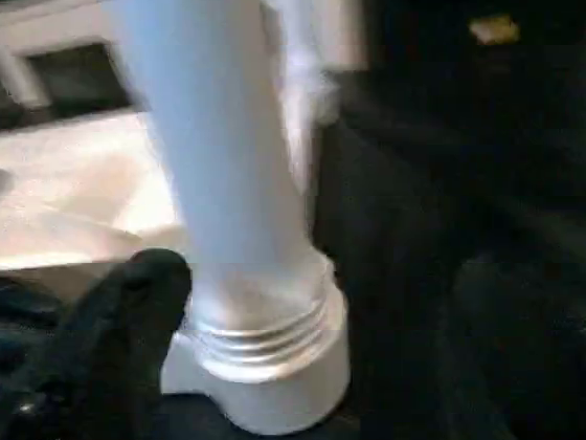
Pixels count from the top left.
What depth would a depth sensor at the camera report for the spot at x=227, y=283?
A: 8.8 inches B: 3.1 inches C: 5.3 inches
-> C
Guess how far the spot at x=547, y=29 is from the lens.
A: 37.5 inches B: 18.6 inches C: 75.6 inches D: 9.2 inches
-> B
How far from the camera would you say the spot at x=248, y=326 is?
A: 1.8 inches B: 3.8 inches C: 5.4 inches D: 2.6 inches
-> C
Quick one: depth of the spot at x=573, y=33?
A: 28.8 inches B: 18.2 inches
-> B
